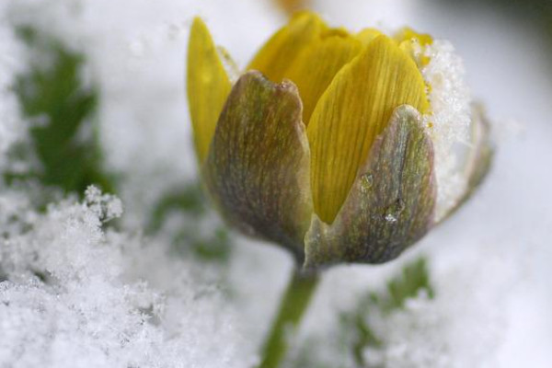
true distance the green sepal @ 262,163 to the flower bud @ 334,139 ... 0.6 cm.
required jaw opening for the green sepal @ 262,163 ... 0.8 cm.
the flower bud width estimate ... 2.3 cm.
